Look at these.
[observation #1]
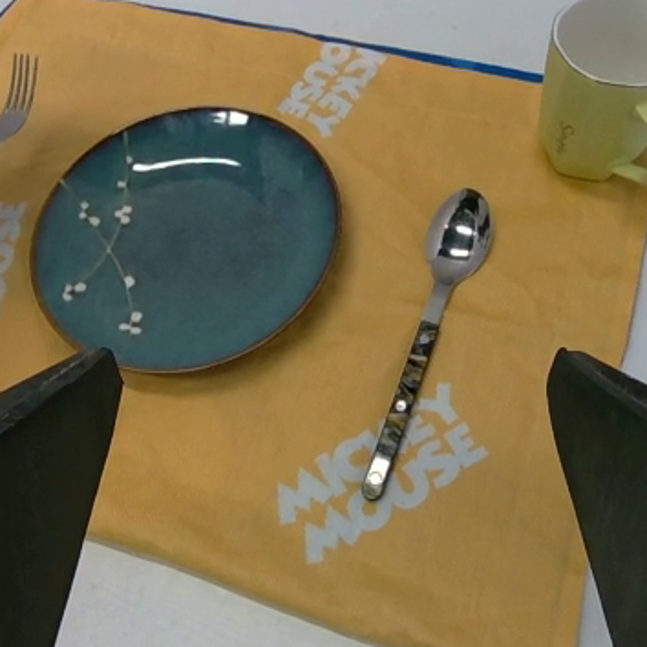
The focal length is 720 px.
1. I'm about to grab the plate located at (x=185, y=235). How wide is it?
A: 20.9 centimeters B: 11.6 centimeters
A
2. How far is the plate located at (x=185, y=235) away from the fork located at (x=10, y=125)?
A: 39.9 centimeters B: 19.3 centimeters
B
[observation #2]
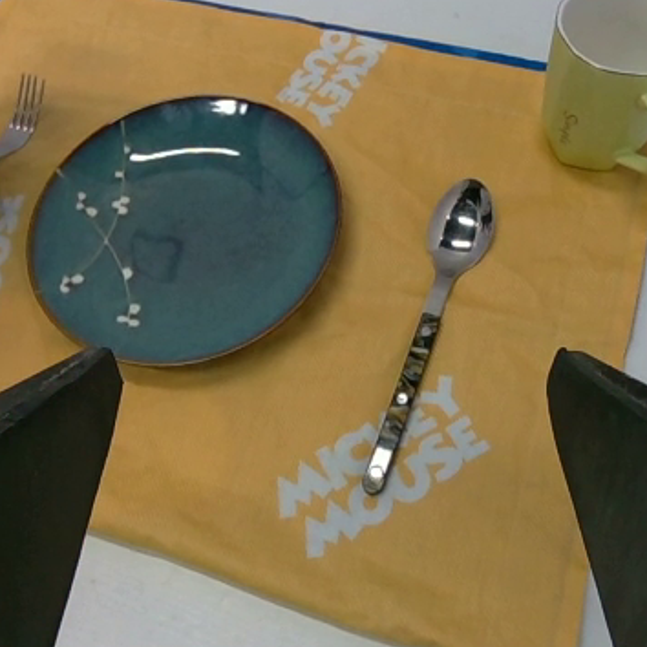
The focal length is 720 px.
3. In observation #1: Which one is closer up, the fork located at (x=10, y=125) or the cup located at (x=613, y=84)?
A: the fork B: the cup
B
